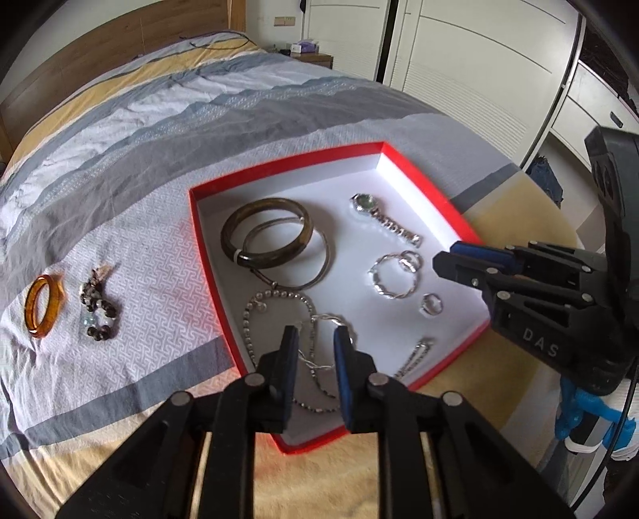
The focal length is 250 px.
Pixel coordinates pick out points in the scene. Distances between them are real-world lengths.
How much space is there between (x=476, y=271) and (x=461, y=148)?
31.4cm

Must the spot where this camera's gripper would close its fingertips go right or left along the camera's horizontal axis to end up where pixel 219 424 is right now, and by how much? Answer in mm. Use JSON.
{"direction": "left", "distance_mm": 27}

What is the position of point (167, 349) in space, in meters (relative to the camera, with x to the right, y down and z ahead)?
(-0.107, 0.058, 0.146)

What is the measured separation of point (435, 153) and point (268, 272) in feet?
0.946

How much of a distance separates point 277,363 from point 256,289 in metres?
0.095

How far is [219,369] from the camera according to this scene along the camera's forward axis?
14.4 centimetres

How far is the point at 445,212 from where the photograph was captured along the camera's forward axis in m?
0.199

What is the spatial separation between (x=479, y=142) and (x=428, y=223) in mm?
331

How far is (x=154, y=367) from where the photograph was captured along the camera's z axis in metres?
0.138

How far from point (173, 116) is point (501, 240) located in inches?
21.92

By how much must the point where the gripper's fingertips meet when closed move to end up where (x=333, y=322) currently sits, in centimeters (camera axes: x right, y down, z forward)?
(1.2, 0.3, 4.0)

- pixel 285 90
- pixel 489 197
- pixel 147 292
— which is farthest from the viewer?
pixel 285 90

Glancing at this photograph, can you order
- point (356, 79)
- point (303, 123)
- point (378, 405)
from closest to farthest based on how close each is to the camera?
point (378, 405)
point (303, 123)
point (356, 79)

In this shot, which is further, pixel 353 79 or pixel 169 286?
pixel 353 79

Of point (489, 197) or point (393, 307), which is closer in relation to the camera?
point (393, 307)

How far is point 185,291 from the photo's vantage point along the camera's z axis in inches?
6.65

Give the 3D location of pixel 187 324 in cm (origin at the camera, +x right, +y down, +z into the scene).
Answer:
(-9.3, 4.1, 15.7)

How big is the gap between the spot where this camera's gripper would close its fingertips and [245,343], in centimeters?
5.6

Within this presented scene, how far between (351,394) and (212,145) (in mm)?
311

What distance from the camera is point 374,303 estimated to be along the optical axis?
0.591 feet

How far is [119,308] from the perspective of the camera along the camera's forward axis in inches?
6.13

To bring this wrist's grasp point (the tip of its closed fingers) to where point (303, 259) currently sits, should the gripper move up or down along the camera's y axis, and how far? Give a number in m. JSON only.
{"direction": "up", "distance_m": 0.042}

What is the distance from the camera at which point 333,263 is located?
0.636 feet

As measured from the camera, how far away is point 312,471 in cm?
11.3

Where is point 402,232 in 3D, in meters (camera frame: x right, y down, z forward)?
(0.080, -0.033, 0.215)

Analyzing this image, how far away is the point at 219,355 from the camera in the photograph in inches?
5.87

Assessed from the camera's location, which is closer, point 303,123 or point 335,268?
point 335,268
